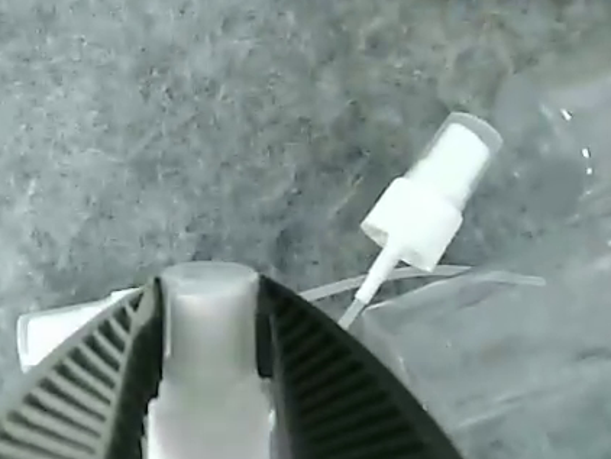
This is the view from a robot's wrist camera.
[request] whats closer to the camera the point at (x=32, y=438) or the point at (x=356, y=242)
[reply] point at (x=32, y=438)
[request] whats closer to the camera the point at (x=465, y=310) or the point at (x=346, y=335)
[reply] point at (x=346, y=335)
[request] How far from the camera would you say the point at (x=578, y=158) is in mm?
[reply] 185
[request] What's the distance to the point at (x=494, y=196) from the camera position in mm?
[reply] 183
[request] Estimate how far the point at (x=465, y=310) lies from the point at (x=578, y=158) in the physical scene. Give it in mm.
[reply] 52
